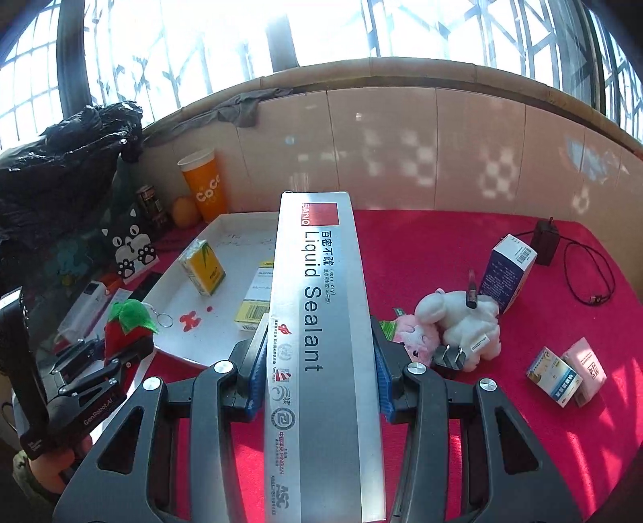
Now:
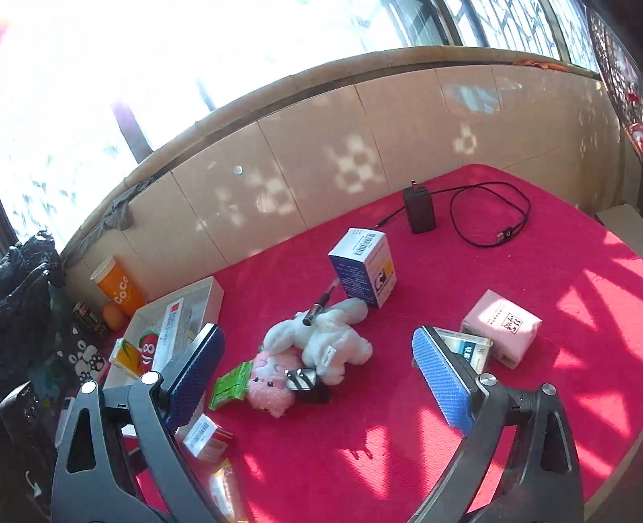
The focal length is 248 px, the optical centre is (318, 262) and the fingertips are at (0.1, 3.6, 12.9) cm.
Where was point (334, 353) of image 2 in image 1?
[487, 342]
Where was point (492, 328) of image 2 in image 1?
[582, 368]
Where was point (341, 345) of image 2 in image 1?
[493, 337]
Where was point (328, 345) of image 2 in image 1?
[484, 333]
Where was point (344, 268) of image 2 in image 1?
[500, 267]
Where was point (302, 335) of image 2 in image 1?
[457, 313]
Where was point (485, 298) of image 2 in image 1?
[580, 343]
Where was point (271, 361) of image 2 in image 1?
[419, 329]
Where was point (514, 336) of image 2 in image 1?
[592, 380]
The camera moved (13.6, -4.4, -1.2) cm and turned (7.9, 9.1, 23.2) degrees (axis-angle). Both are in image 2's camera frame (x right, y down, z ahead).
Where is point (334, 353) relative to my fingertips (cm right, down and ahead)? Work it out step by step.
Match in image 1: (487, 342)
Lens distortion: too large to triangulate
Depth ≈ 21.4 cm
Right of the camera ≈ 1.5 cm
Down from the camera ≈ 8.2 cm
Offset = (right, down, depth) - fingertips = (1.5, 8.2, 21.4) - (0.1, 3.6, 12.9) = (1.4, 4.6, 8.5) cm
Between the fingers? no
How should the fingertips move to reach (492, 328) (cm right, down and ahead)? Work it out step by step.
Match in image 1: (582, 368)
Lens distortion: too large to triangulate
Depth ≈ 18.0 cm
Right of the camera ≈ 15.9 cm
Down from the camera ≈ 6.0 cm
Offset = (right, down, depth) - fingertips = (15.9, 6.0, 18.0) - (0.1, 3.6, 12.9) = (15.8, 2.4, 5.1) cm
Between the fingers? no
